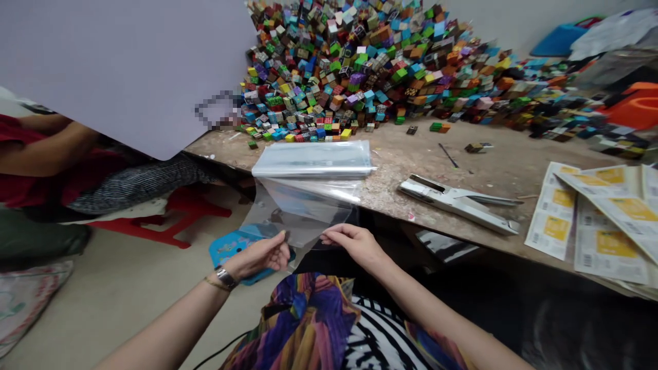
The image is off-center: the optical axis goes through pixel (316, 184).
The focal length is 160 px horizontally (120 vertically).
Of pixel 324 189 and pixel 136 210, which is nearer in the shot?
pixel 324 189

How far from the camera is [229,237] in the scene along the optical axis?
0.757 metres

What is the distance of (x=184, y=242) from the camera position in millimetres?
1045

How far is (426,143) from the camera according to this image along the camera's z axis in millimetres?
425

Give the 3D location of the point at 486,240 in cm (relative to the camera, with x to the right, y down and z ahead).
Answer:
(27.4, 12.1, 26.2)

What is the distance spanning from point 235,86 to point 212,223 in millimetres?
1089

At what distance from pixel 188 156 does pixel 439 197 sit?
85.0 cm

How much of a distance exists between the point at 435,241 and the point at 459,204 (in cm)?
66.5

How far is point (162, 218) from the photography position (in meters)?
1.250

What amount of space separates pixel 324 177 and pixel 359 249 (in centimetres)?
20.0

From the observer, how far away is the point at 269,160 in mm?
396

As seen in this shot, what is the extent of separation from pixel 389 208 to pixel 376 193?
1.83 inches

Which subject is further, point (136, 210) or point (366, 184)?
point (136, 210)

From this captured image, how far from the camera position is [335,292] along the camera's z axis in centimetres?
22.5

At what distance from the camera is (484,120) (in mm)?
446

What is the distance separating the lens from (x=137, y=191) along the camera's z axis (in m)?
0.629

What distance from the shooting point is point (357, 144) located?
410mm

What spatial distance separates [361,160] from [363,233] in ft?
0.697

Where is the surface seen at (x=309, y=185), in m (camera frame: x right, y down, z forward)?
(-0.017, 0.005, 0.358)

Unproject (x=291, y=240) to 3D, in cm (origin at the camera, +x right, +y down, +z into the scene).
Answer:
(-5.3, 15.8, 34.0)
